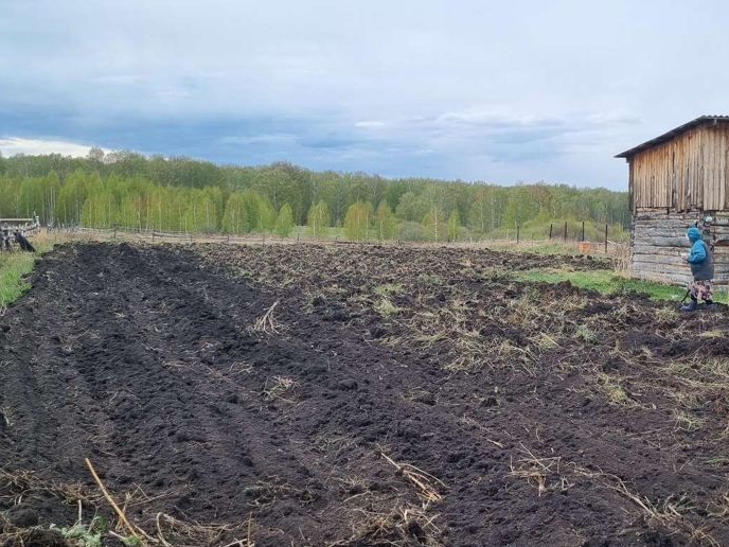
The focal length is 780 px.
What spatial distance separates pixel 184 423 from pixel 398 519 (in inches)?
108

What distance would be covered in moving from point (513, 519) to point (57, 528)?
2550mm

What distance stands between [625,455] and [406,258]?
1027 inches

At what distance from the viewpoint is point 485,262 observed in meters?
28.9

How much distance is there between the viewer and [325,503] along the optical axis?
5.02 meters

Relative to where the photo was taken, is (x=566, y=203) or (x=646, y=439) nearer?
(x=646, y=439)

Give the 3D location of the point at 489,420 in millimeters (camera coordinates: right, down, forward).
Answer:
(1076, 1266, 6669)

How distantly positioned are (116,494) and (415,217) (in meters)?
69.7

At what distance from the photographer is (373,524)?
4.58m

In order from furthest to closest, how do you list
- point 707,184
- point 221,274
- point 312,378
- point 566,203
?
point 566,203 > point 221,274 > point 707,184 > point 312,378

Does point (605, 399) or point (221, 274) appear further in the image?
point (221, 274)

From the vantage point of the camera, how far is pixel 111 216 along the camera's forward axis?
212ft

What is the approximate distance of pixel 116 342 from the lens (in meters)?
10.7

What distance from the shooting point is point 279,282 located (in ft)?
63.7

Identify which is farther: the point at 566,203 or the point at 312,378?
the point at 566,203

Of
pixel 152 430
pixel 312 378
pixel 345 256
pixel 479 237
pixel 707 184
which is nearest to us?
pixel 152 430

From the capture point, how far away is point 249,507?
5028 mm

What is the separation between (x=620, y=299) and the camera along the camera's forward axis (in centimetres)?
1443

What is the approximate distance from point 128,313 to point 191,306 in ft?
3.40

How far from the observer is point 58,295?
16.0 m

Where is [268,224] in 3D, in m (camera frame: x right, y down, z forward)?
(-7.41, -3.90, 63.61)

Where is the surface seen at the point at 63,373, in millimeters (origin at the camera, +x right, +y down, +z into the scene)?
(-3165, 1067, 8860)

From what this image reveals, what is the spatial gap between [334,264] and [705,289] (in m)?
15.8
